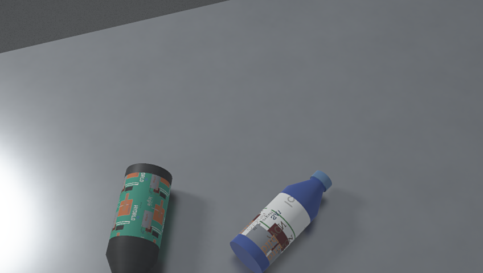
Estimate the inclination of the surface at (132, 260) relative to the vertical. 55°
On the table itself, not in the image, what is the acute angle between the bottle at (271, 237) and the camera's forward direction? 45°
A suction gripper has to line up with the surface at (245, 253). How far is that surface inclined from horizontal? 89°
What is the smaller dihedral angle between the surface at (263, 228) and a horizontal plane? 7°
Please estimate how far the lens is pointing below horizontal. 56°
